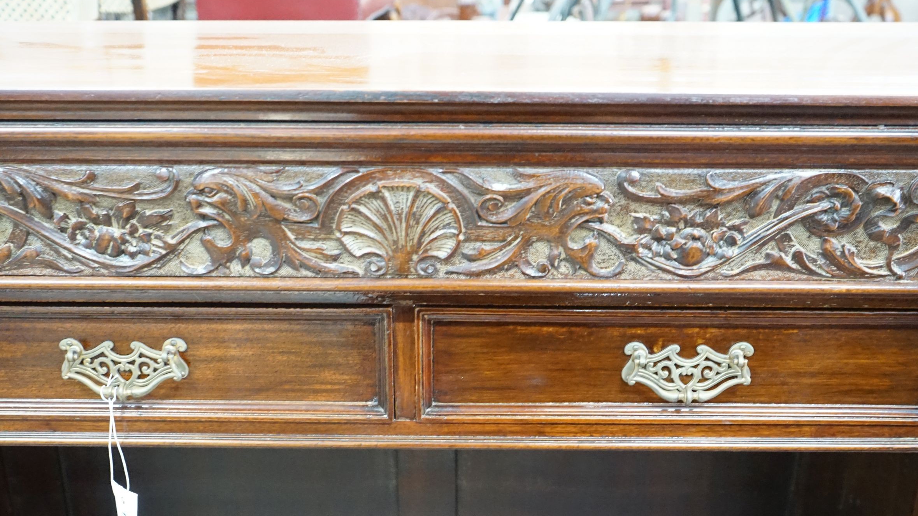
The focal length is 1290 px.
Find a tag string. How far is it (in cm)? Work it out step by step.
Position in the image: (113, 434)
Opposite edges: (109, 375), (126, 490)
Apparent span = sqrt((126 - 109)^2 + (490 - 375)^2) = 116 px
Physical span ≈ 9.6 cm
Depth = focal length * physical span / apparent span = 1290 * 9.6 / 116 = 106.8 cm
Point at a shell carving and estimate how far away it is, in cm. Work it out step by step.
Position in the image: (401, 226)
Opposite edges: (337, 223), (462, 231)
Apparent span = sqrt((462 - 337)^2 + (231 - 223)^2) = 125 px
Physical span ≈ 9.7 cm
Depth = focal length * physical span / apparent span = 1290 * 9.7 / 125 = 100.1 cm
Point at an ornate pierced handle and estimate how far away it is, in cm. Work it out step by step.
Position in the image: (124, 367)
Opposite edges: (63, 367), (188, 366)
Apparent span = sqrt((188 - 63)^2 + (367 - 366)^2) = 125 px
Physical span ≈ 10.3 cm
Depth = focal length * physical span / apparent span = 1290 * 10.3 / 125 = 106.3 cm
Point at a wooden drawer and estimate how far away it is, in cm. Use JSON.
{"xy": [775, 361], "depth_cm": 105.7}
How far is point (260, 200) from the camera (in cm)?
99.0
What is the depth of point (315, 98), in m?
0.953
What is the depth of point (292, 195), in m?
0.989
